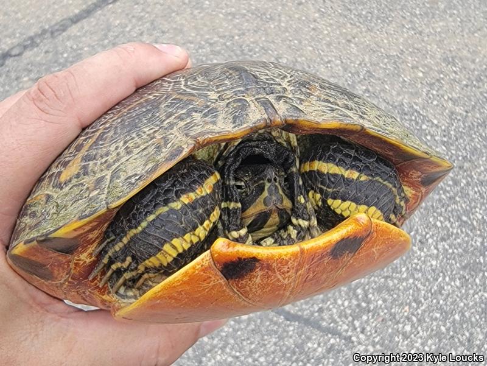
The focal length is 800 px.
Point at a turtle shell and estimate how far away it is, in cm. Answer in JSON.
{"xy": [172, 140], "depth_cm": 29.3}
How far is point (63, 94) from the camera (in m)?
0.34
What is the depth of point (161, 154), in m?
0.29
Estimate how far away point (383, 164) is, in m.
0.32
